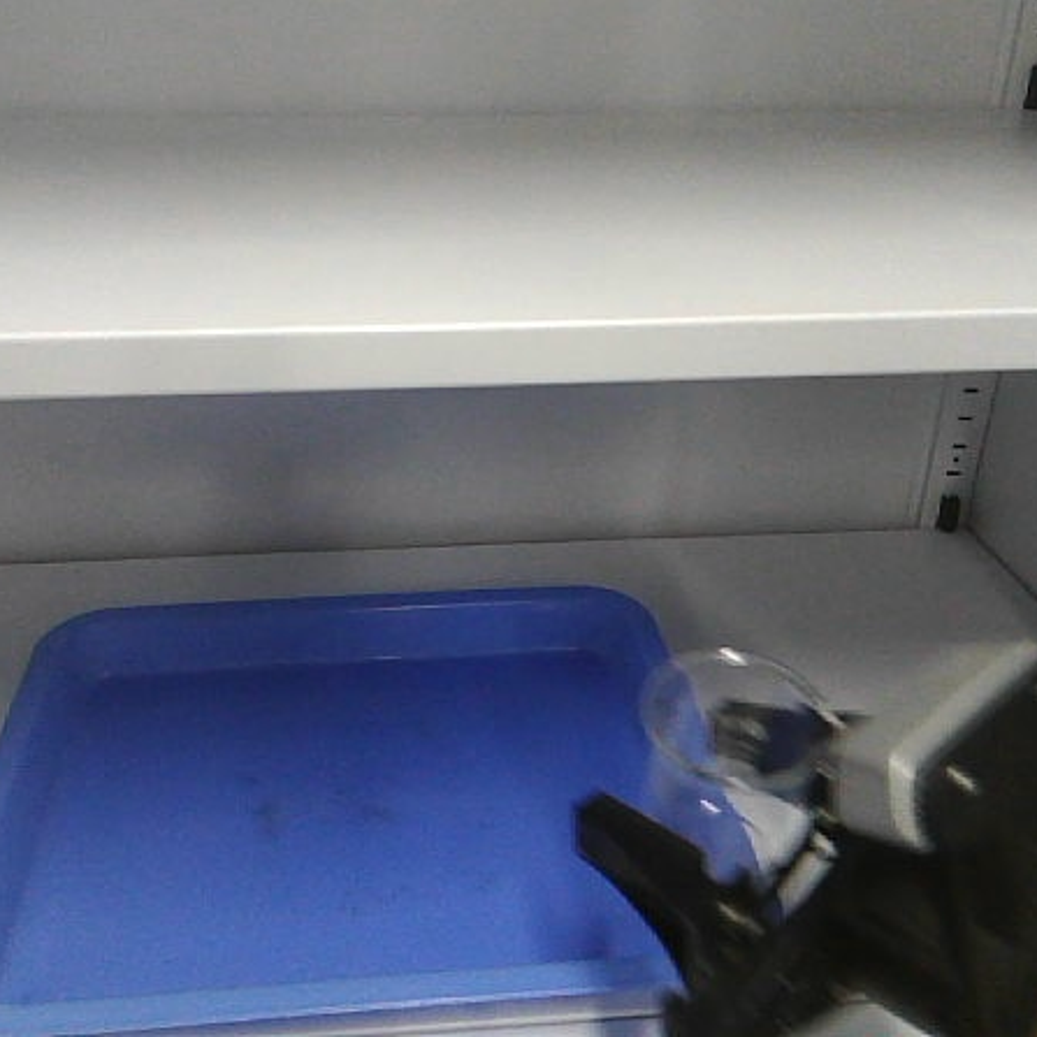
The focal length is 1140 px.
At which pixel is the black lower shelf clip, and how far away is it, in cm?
(950, 504), 78.1 cm
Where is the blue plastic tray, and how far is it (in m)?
(360, 808), 0.538 m
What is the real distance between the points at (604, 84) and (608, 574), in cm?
29.6
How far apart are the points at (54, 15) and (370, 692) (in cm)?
40.3
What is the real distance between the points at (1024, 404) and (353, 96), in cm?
44.9
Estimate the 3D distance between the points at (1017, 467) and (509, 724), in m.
0.375
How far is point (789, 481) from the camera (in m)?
0.773
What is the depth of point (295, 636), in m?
0.631
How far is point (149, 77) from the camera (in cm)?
63.2
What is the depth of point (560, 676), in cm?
63.0
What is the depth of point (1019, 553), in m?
0.717
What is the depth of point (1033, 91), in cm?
65.7
